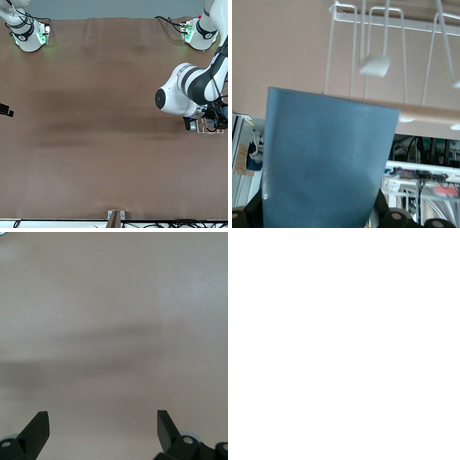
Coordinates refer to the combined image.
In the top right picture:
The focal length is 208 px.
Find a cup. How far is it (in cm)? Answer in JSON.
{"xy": [324, 169], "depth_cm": 10.0}
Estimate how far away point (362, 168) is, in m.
0.102
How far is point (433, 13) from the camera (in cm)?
28.8
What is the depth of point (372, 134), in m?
0.098
